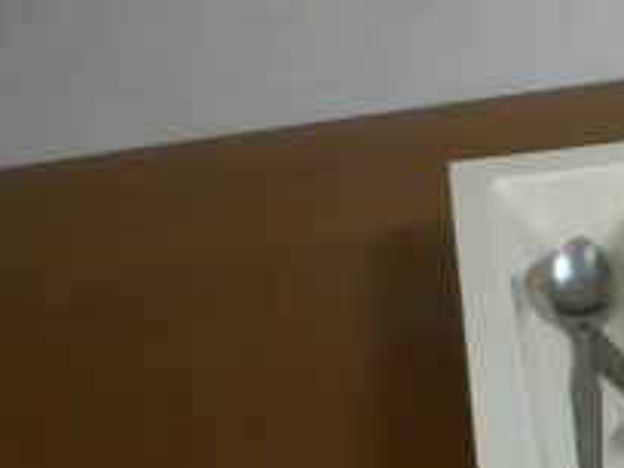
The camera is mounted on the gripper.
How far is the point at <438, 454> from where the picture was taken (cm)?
35.8cm
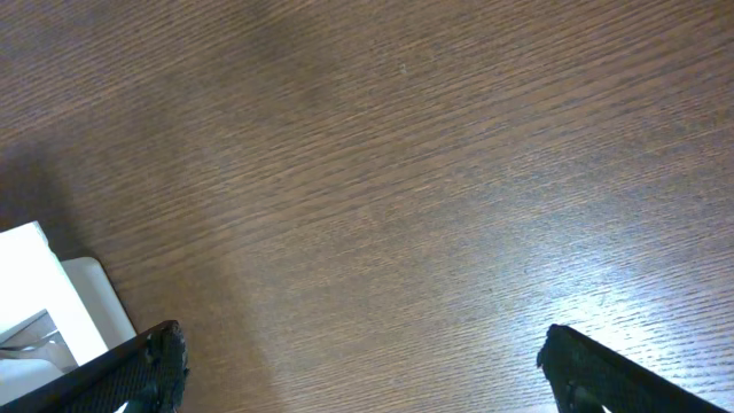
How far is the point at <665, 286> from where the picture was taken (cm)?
20.3cm
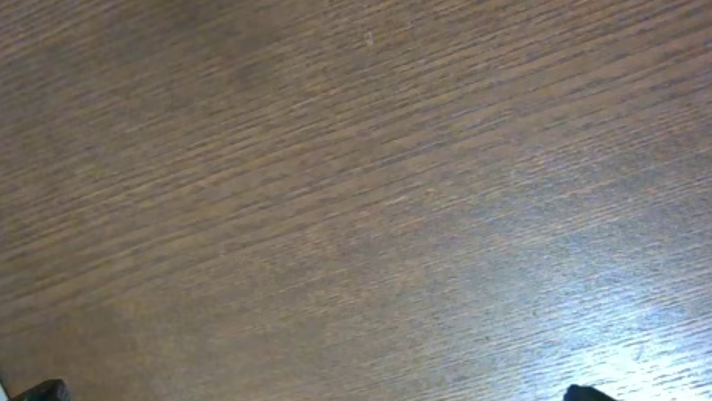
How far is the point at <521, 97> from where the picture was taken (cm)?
19.9cm
